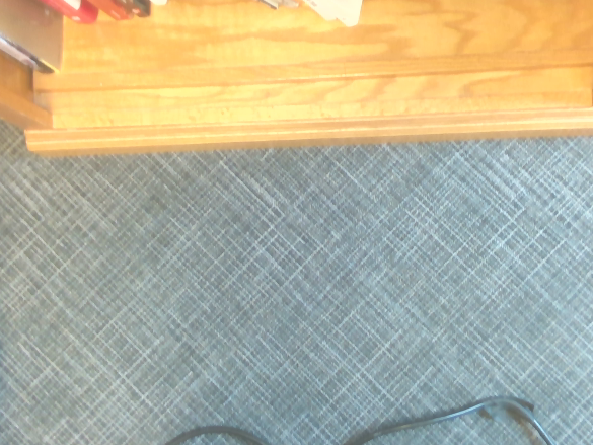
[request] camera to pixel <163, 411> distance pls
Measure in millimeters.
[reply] 320 mm
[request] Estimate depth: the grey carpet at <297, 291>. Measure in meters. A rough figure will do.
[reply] 0.32 m
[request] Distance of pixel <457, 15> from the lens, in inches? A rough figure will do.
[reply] 12 in
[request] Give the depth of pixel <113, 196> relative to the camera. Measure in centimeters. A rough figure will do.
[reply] 33 cm
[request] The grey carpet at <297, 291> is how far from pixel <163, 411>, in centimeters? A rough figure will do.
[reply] 9 cm
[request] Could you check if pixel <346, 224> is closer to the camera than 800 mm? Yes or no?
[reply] yes
